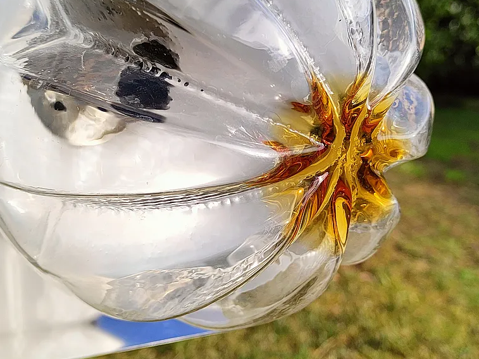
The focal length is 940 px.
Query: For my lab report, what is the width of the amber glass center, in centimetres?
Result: 5.0 cm
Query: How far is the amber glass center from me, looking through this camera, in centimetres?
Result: 28.1 cm
